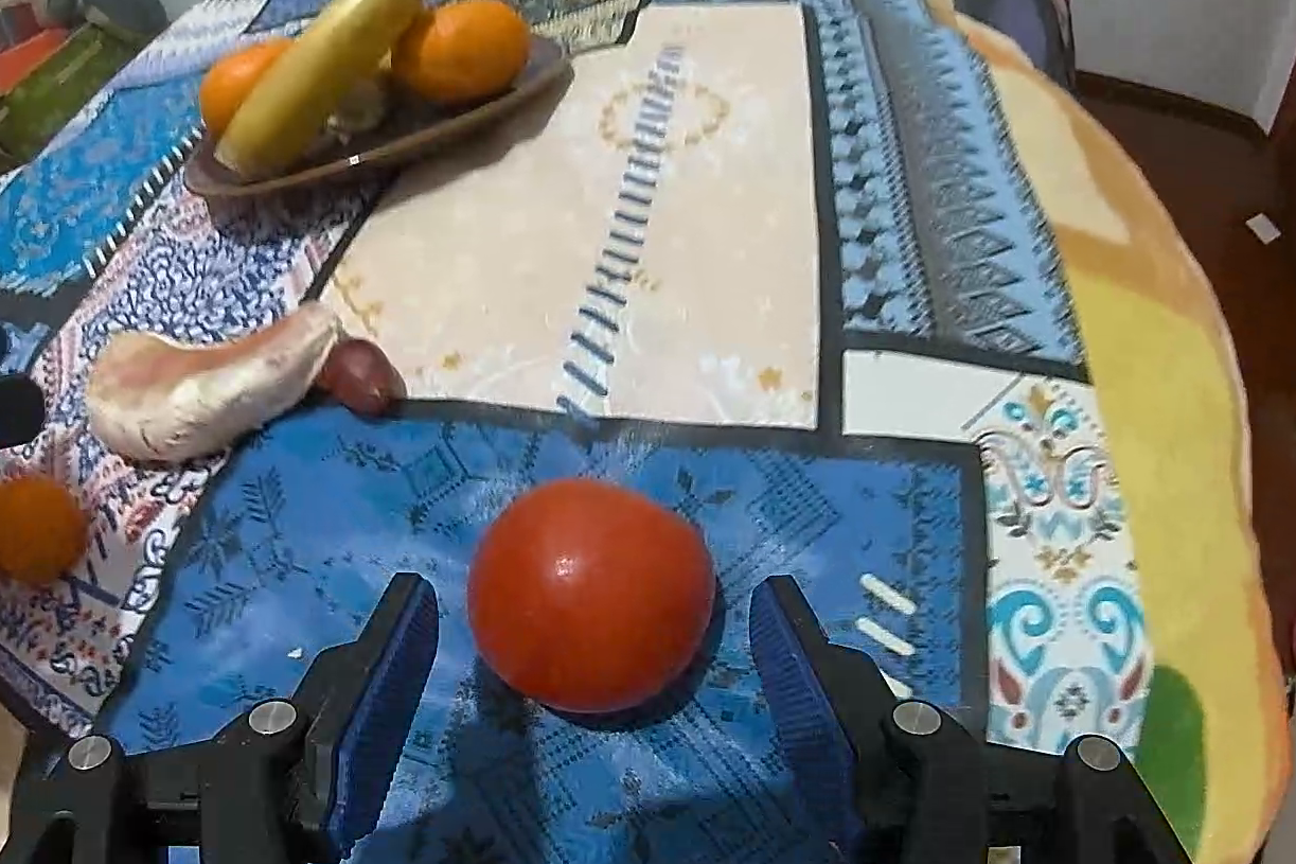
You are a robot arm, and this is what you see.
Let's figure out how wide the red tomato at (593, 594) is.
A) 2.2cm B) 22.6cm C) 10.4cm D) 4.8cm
D) 4.8cm
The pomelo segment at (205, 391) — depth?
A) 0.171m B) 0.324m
A) 0.171m
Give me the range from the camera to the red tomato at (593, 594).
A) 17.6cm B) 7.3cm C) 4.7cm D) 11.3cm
D) 11.3cm
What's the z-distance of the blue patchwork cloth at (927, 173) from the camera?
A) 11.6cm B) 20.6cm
B) 20.6cm
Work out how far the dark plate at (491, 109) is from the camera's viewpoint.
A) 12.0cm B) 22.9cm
B) 22.9cm
